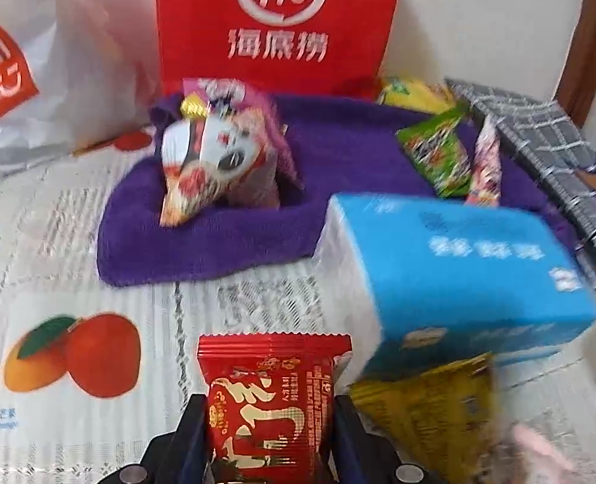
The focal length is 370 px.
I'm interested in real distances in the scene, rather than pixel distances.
Checking: how far is the spot at (233, 77) from the spot at (170, 23)?
8.6 cm
The spot at (292, 51): less than 50 cm from camera? Return a boolean.
True
What is the Euclidean distance between the spot at (424, 163) and the spot at (360, 309)?
22.8 cm
Looking at this photo, is the spot at (349, 370) farther from the camera than the spot at (411, 477)? Return a boolean.
True
Find the distance between the spot at (170, 23) and the camera.
28.8 cm
Checking: how far is the spot at (424, 163) from my camera right now?
33.0 cm
Is the spot at (233, 77) or is the spot at (360, 309) the farther one from the camera?
The spot at (233, 77)
Estimate the true distance between the spot at (411, 477) and the spot at (292, 51).
36.3 cm
